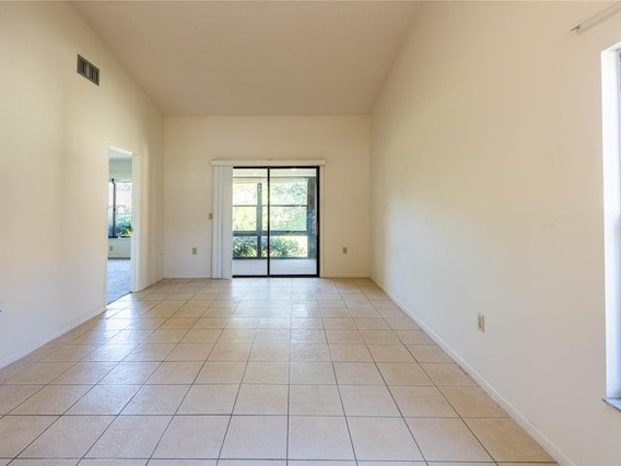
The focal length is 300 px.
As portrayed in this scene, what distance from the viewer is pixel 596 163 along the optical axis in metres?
1.14

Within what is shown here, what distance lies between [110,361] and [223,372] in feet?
2.98

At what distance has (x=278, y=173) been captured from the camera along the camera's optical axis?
5.49 metres

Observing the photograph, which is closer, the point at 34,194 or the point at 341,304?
the point at 34,194

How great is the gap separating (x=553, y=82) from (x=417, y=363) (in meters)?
1.88

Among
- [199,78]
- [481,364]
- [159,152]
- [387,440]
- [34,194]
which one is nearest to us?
[387,440]

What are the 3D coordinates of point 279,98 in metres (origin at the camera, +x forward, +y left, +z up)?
(4.70, 0.49, 2.09)

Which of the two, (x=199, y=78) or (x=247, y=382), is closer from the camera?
(x=247, y=382)

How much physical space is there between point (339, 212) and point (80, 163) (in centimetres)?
374

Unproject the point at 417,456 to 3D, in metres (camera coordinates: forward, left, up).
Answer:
(1.35, -0.48, -1.01)

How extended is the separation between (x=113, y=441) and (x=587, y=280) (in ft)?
7.24

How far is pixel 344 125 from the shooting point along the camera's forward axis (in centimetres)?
539

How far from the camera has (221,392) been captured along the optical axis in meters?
1.85

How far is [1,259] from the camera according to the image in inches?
84.9

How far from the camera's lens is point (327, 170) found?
5.40m

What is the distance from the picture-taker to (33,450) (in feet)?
4.56

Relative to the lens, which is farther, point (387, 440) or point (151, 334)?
point (151, 334)

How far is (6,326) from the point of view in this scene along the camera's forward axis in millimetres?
2182

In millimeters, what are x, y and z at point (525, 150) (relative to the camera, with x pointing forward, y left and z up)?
(1498, -1074, 412)

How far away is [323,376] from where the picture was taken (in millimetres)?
2033

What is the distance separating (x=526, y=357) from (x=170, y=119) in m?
5.85

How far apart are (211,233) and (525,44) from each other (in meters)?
4.92

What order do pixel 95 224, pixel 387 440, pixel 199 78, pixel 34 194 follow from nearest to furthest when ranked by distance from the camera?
pixel 387 440 < pixel 34 194 < pixel 95 224 < pixel 199 78
